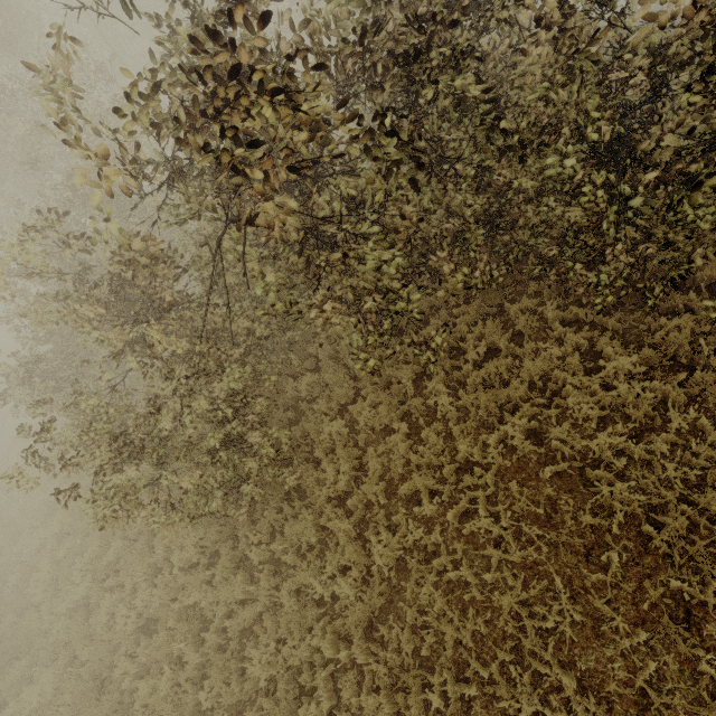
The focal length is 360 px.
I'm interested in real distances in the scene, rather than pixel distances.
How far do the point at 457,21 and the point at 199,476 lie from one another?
660 centimetres

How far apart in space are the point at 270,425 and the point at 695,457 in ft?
25.5

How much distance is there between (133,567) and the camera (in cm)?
868

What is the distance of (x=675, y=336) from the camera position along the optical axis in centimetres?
566

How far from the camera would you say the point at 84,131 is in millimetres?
12625

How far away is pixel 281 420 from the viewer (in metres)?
9.06

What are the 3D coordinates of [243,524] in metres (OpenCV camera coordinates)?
(-2.55, 3.69, 7.95)

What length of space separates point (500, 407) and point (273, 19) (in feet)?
80.9

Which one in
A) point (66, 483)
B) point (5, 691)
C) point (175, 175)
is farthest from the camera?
point (66, 483)

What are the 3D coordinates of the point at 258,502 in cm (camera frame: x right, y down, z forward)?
(-229, 336, 830)

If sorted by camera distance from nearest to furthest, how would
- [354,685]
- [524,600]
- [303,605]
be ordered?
[524,600] → [354,685] → [303,605]

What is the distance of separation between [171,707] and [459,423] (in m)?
7.21

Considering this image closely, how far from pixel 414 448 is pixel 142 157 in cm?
609

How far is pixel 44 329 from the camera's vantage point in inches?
424

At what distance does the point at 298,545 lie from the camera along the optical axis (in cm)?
690

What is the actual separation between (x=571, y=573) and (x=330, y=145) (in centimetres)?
625

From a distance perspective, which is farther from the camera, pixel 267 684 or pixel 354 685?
pixel 267 684

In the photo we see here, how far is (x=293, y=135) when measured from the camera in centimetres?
318

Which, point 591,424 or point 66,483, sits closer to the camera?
point 591,424

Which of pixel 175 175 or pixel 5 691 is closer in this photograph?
pixel 175 175

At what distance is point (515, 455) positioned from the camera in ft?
20.2

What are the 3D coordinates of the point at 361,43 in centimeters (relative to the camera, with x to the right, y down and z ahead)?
(4, -304, 346)

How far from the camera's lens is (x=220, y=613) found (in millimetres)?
7223
